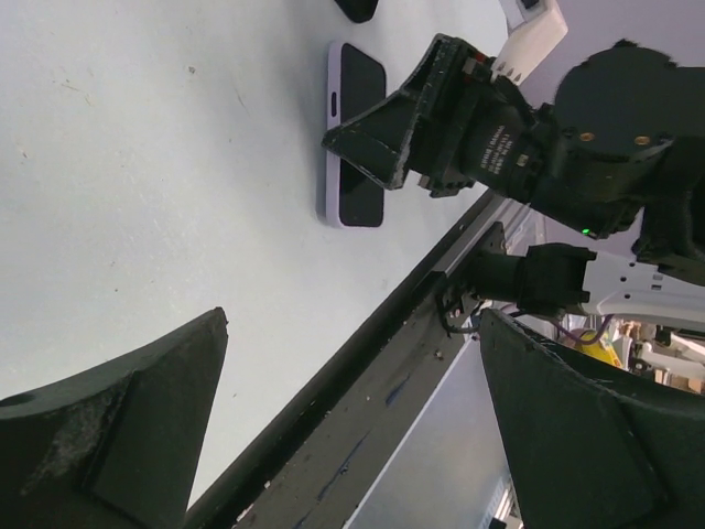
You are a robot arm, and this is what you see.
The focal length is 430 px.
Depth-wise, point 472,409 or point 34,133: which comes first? point 34,133
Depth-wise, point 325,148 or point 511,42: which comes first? point 511,42
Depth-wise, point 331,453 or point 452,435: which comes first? point 331,453
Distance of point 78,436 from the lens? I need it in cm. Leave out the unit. 7.1
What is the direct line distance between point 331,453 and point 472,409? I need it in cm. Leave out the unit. 31.4
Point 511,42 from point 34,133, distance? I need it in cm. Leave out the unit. 27.1
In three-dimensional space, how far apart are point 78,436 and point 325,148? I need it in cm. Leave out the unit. 30.8
